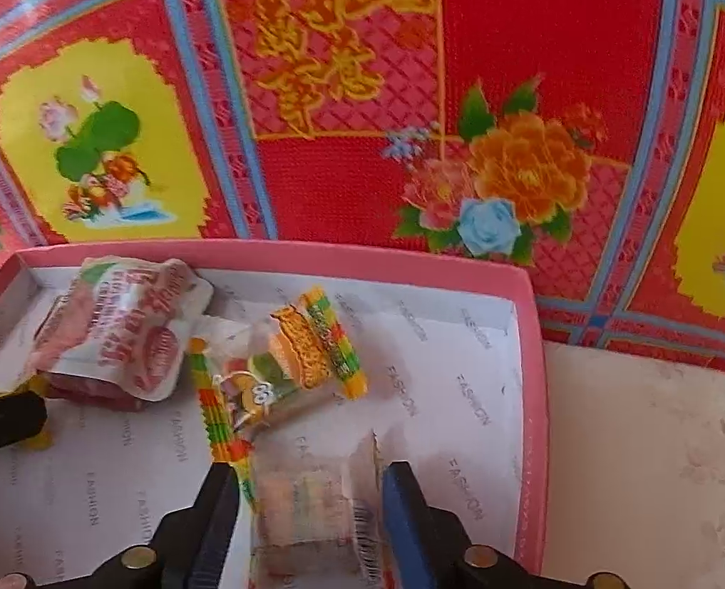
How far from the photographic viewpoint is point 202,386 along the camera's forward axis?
0.460ft

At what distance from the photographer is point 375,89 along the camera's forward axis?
0.413 feet

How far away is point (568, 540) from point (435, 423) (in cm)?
6.3

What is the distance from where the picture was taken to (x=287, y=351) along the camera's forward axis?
14.7 centimetres

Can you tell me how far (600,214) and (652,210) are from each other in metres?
0.020

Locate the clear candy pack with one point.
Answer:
(313, 518)

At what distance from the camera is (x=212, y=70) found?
0.417 ft

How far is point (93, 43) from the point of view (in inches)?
4.68

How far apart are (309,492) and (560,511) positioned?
8.5 cm

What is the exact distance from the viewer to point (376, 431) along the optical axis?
145 mm

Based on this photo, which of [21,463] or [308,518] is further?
[21,463]

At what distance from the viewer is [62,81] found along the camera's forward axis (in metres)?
0.130

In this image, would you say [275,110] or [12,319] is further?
[12,319]

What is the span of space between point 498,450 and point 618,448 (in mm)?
50

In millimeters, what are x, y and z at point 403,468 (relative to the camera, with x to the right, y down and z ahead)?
(11, 43, 104)

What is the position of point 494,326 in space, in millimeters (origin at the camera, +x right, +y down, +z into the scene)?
(53, 12, 171)

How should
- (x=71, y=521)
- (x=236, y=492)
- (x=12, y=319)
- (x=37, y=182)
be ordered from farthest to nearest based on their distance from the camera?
(x=12, y=319), (x=37, y=182), (x=71, y=521), (x=236, y=492)

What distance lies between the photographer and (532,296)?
14.3cm
